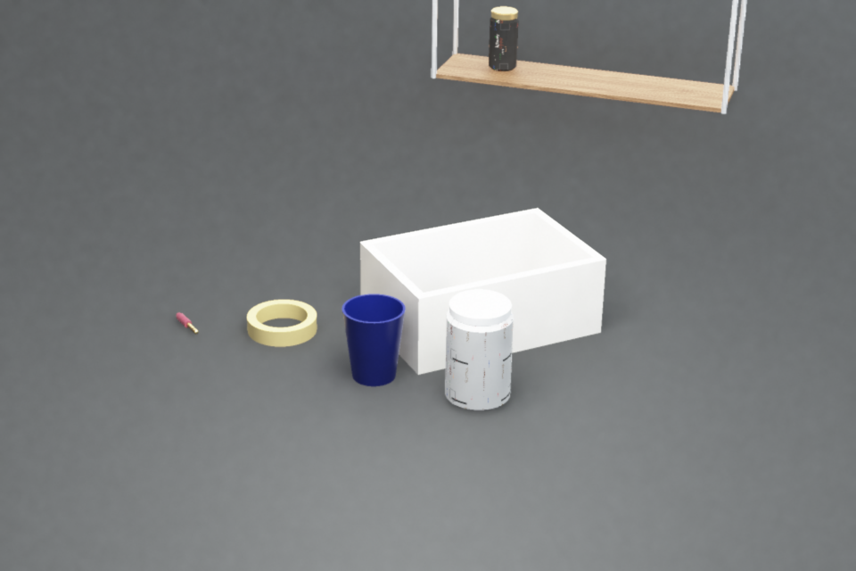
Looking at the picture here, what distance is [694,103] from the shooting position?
312.5 cm

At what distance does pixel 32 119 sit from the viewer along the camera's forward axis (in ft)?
9.88

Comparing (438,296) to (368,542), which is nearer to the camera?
(368,542)

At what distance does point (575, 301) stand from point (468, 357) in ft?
0.87

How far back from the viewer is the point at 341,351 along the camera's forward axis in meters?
2.19

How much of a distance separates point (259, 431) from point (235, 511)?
0.595ft

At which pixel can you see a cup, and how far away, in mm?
[374, 337], 2056 mm

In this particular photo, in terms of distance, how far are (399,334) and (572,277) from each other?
27.7cm

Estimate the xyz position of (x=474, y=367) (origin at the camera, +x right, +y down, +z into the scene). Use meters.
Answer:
(0.062, 0.108, 2.010)

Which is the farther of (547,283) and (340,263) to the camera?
(340,263)

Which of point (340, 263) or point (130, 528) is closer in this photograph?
point (130, 528)

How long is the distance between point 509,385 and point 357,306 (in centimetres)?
24.1

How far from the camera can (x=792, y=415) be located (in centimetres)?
204.9

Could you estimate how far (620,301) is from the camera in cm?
234.3

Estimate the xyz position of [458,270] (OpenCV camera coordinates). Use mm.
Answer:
(47, -23, 2325)

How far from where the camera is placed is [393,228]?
2.57 metres

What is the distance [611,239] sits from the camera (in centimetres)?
254.4

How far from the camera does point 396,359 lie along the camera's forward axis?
82.72 inches
